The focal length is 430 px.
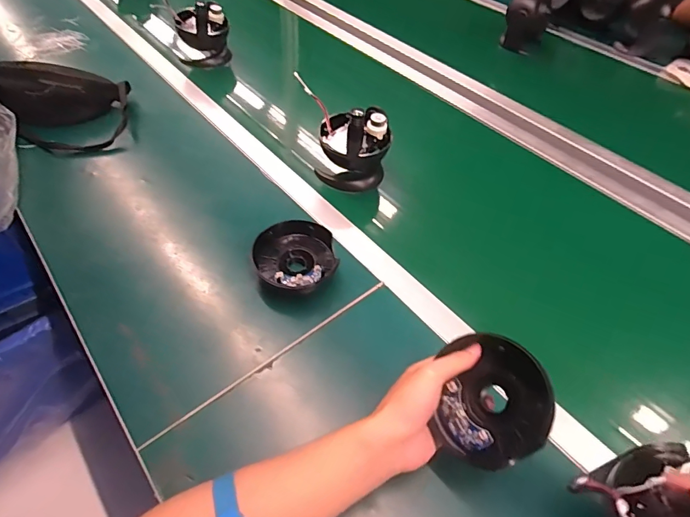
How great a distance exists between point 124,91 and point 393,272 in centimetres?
60.8

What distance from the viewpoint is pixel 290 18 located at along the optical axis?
125.5 cm

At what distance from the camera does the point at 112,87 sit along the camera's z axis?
79.0cm

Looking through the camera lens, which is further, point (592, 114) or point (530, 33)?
point (592, 114)

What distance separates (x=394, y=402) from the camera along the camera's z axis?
0.39m

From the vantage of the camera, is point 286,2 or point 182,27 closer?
point 182,27

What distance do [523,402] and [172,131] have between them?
0.72m

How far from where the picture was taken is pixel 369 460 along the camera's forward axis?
1.239ft

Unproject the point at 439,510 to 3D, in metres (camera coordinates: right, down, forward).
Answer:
(0.095, 0.253, 0.437)

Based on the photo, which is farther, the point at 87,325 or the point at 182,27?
the point at 182,27

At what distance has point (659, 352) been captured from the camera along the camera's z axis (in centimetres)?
76.2

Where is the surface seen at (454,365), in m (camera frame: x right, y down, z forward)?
(0.104, 0.102, 0.410)

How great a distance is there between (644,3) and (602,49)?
0.12m

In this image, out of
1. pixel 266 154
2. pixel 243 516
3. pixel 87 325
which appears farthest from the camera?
pixel 266 154

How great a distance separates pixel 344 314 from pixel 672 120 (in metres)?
1.09

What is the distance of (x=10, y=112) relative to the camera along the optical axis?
2.309ft

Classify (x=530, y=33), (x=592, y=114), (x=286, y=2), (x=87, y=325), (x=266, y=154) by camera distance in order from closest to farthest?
(x=87, y=325)
(x=266, y=154)
(x=530, y=33)
(x=286, y=2)
(x=592, y=114)

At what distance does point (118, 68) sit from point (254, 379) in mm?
753

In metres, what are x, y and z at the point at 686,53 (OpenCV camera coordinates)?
(0.827, -0.498, 1.050)

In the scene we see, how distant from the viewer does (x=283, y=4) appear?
1.14 m

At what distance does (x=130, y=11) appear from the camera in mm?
1148

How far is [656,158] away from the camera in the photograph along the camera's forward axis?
1172 millimetres

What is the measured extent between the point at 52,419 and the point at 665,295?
1.10 meters
